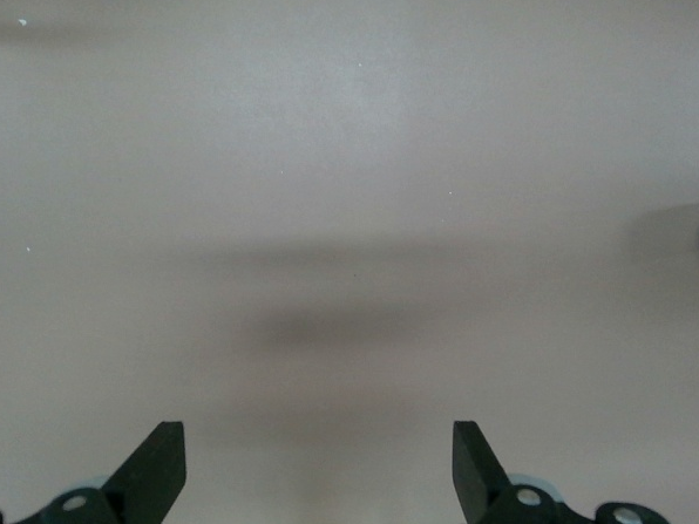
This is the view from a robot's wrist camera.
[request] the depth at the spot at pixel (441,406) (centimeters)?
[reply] 59.4 centimetres
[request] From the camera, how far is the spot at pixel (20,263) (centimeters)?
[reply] 53.1 centimetres
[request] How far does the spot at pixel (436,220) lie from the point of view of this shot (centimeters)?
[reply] 53.9 centimetres
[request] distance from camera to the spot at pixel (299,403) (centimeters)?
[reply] 58.6 centimetres
